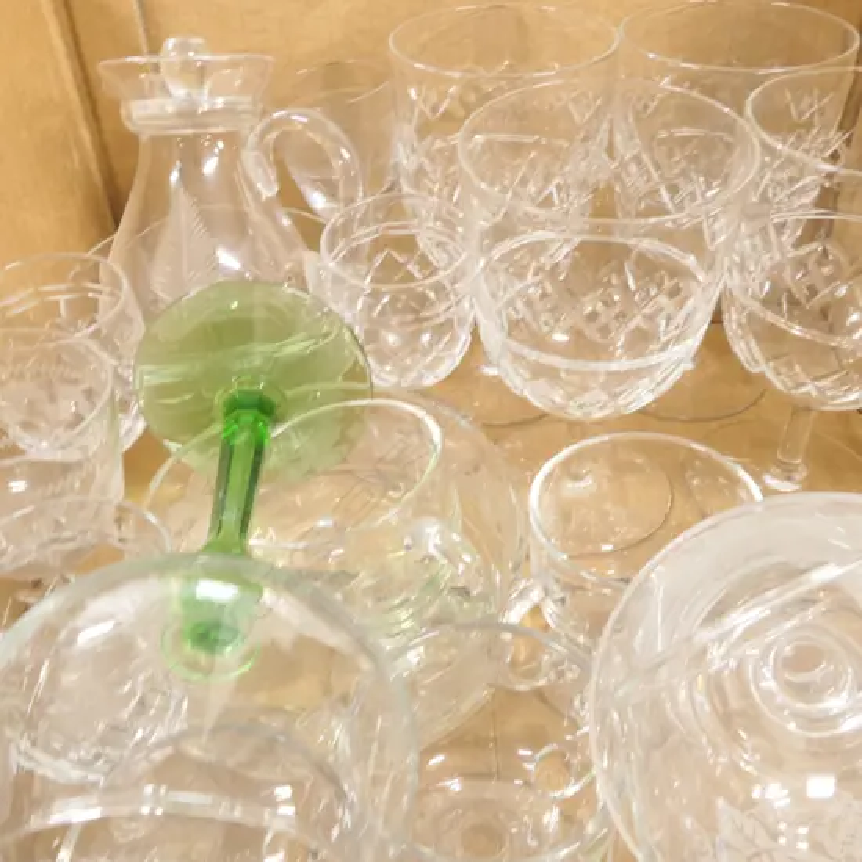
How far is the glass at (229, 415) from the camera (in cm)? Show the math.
Endpoints: (349, 327), (182, 646)
Real span ≈ 8.2 cm
Span in the image = sqrt((349 - 182)^2 + (646 - 327)^2) = 360 px
Focal length ≈ 1060 px
Depth = focal length * real span / span in the image = 1060 * 8.2 / 360 = 24.1 cm
